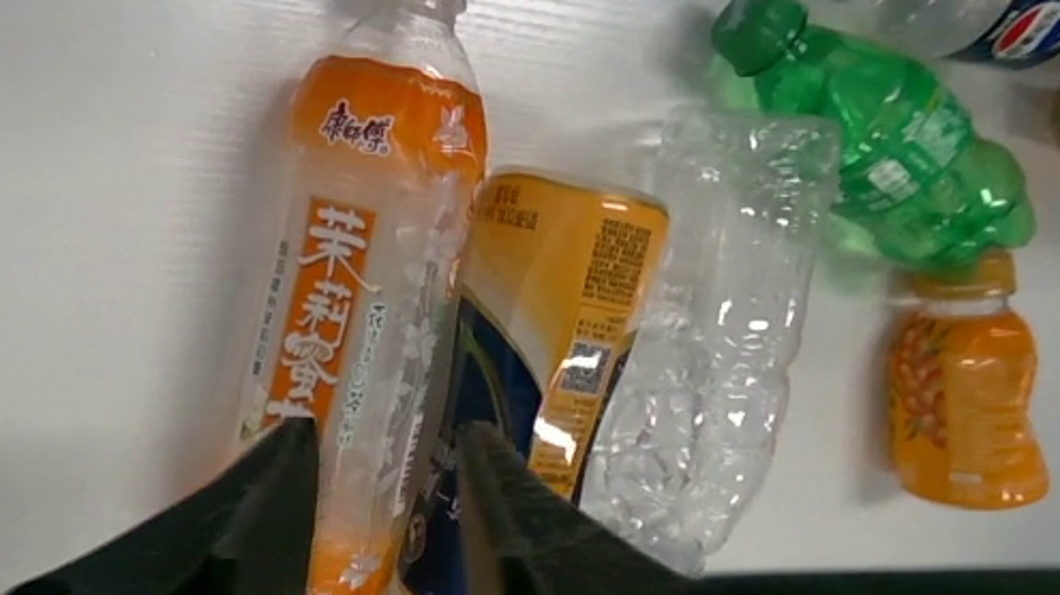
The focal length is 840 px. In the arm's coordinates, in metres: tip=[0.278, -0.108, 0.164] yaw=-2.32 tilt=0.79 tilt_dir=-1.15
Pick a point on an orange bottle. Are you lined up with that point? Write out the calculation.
Orange bottle: at (962, 358)
Going straight down, the gripper lands at: (267, 338)
Offset right in the picture ≈ 0.312 m
Offset up in the picture ≈ -0.033 m
Picture right, in the arm's axes = (cos(yaw), sin(yaw)) = (cos(-2.32), sin(-2.32)) = (-0.681, -0.732)
Picture up, in the arm's axes = (-sin(yaw), cos(yaw)) = (0.732, -0.681)
Move = offset right * picture right + offset up * picture up = 0.312 * (-0.681, -0.732) + (-0.033) * (0.732, -0.681) = (-0.237, -0.206) m
New position = tip + move = (0.278, -0.108) + (-0.237, -0.206) = (0.041, -0.314) m
Distance to move = sqrt((-0.237)^2 + (-0.206)^2) = 0.314 m
Lined up (within 0.02 m)? 0.314 >= 0.02, so no
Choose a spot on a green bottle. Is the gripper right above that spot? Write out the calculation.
Green bottle: at (939, 193)
Going straight down, the gripper lands at: (267, 338)
Offset right in the picture ≈ 0.262 m
Offset up in the picture ≈ 0.040 m
Picture right, in the arm's axes = (cos(yaw), sin(yaw)) = (cos(-2.32), sin(-2.32)) = (-0.681, -0.732)
Picture up, in the arm's axes = (-sin(yaw), cos(yaw)) = (0.732, -0.681)
Move = offset right * picture right + offset up * picture up = 0.262 * (-0.681, -0.732) + 0.040 * (0.732, -0.681) = (-0.149, -0.219) m
New position = tip + move = (0.278, -0.108) + (-0.149, -0.219) = (0.129, -0.327) m
Distance to move = sqrt((-0.149)^2 + (-0.219)^2) = 0.265 m
Lined up (within 0.02 m)? 0.265 >= 0.02, so no
